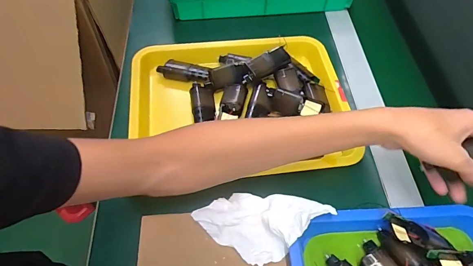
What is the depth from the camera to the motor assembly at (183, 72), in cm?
55.4
